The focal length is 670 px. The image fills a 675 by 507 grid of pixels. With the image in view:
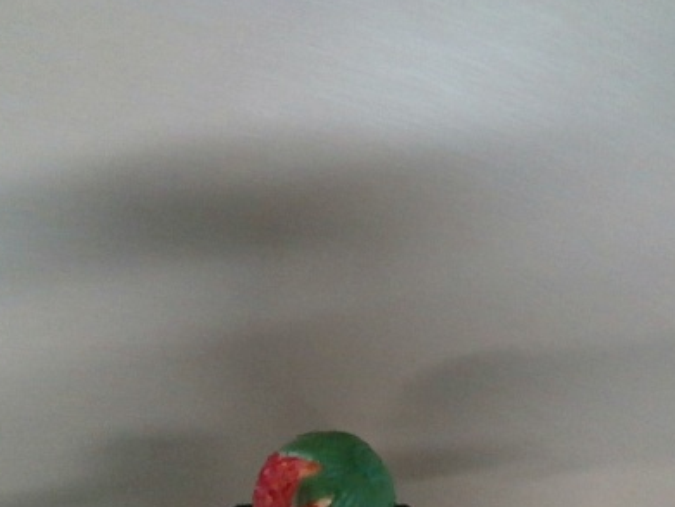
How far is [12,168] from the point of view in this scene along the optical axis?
0.19 meters

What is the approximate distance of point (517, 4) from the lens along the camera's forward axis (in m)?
0.17

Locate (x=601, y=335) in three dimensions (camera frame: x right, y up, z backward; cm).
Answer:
(7.6, -2.4, -18.8)

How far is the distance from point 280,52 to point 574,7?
0.251 feet

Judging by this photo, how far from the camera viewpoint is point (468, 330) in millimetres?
189

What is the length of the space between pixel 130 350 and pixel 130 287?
0.063ft

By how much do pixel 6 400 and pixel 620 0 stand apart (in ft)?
0.67

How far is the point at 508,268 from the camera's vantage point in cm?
18.6

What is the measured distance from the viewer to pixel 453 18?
17.5cm

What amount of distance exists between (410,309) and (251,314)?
4.5 centimetres

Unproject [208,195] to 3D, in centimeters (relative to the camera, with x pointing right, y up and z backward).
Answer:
(-3.5, 1.6, -18.6)

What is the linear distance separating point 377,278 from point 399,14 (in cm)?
7.0

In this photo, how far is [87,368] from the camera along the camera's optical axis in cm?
19.7

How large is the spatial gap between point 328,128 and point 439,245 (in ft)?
0.14

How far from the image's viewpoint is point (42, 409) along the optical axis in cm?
20.0

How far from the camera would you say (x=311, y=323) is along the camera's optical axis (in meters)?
0.19

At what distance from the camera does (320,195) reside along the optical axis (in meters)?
0.18

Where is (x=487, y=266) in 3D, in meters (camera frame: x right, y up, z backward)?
(0.042, -0.004, -0.186)
